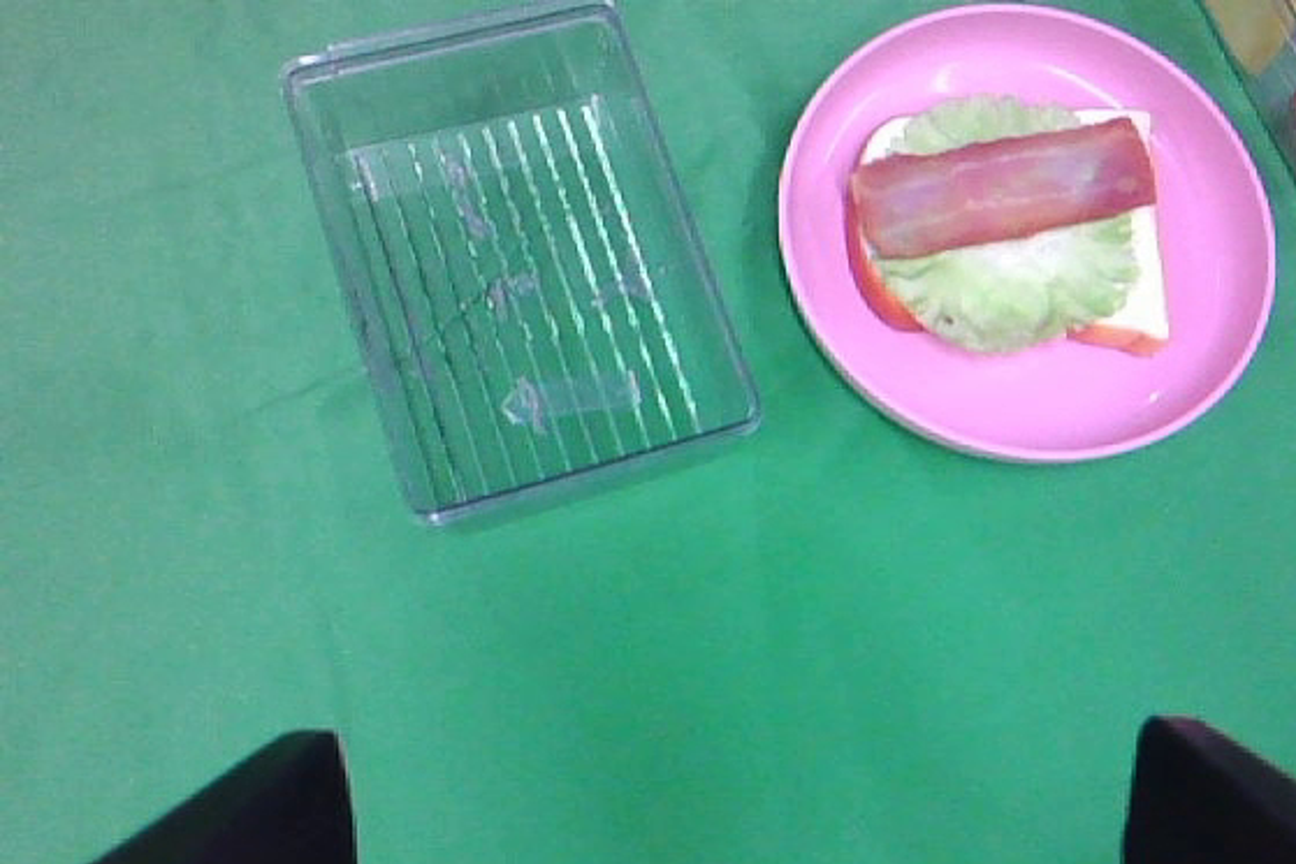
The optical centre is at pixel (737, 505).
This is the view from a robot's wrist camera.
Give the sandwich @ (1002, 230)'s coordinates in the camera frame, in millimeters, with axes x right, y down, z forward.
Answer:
(110, -114, 474)
